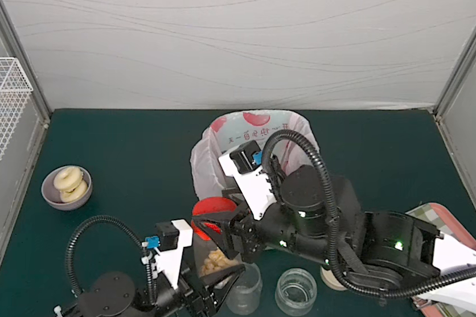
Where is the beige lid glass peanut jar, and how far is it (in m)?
(296, 291), 0.893 m
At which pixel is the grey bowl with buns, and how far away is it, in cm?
(67, 188), 98.3 cm
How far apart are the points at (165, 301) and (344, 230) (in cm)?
29.3
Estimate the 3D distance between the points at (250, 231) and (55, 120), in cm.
91.2
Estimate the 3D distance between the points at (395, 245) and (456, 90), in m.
0.93
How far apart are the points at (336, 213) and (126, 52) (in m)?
0.88
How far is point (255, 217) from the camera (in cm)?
51.6
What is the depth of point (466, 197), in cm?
106.2
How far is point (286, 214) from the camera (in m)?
0.43
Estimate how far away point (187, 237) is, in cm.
58.2
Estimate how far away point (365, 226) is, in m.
0.47
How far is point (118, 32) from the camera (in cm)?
106.2
